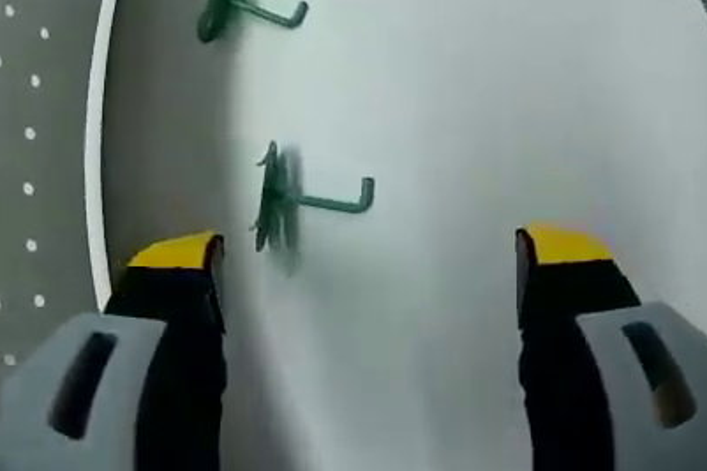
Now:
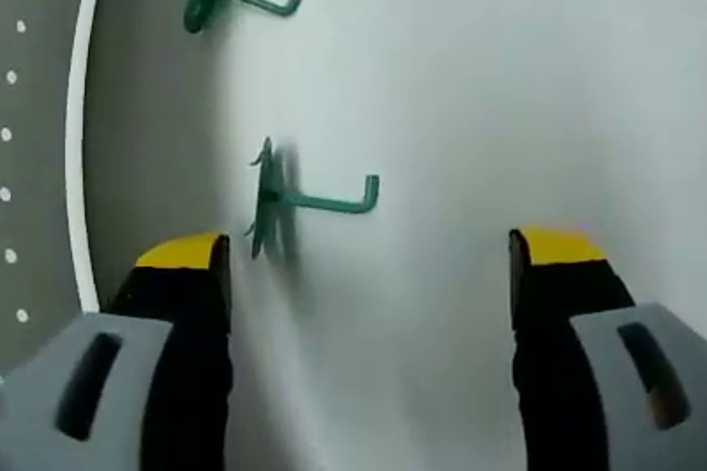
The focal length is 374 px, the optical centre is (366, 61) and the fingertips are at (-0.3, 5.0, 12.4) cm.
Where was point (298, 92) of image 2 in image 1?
[303, 99]
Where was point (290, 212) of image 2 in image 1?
[293, 211]
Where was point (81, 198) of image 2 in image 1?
[100, 197]
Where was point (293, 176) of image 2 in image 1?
[296, 176]
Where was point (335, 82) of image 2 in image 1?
[337, 89]
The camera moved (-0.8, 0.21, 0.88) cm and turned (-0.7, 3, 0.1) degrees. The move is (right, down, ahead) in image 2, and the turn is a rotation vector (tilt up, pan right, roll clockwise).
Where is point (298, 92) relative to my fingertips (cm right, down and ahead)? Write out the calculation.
Same point in image 1: (303, 99)
Lens distortion: small
Corrected for the turn = (303, 99) rotated by (0.7, -3, -0.1) degrees = (283, 95)
Disparity in x = 283 − 298 = -15 px
Pixels from centre = 283 − 366 = -83 px
Depth = (focal length × move right − pixels from centre × move ahead) / disparity = (374 × (-0.8) − (-83) × 0.88) / (-15) = (-299.2 − (-73.04)) / (-15) = -226.16 / (-15) = 15.1 cm
Right of the camera = (x − centre x) × depth / focal length = (298 − 366) × 15.1 / 374 = -2.7 cm
Down from the camera = (y − centre y) × depth / focal length = (92 − 61) × 15.1 / 374 = 1.3 cm
Offset = (right, down, depth) − fingertips = (-2.7, 1.3, 15.1) − (-0.3, 5.0, 12.4) = (-2.4, -3.7, 2.7) cm
Is that point where the fingertips would close? no
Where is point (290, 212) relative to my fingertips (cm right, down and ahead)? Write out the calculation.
Same point in image 1: (293, 211)
Lens distortion: small
Corrected for the turn = (293, 211) rotated by (0.7, -3, -0.1) degrees = (273, 208)
Disparity in x = 273 − 290 = -17 px
Pixels from centre = 273 − 366 = -93 px
Depth = (focal length × move right − pixels from centre × move ahead) / disparity = (374 × (-0.8) − (-93) × 0.88) / (-17) = (-299.2 − (-81.84)) / (-17) = -217.36 / (-17) = 12.8 cm
Right of the camera ≈ -2.8 cm
Down from the camera ≈ 5.6 cm
Offset = (right, down, depth) − fingertips = (-2.8, 5.6, 12.8) − (-0.3, 5.0, 12.4) = (-2.5, 0.6, 0.4) cm
Is that point where the fingertips would close? maybe
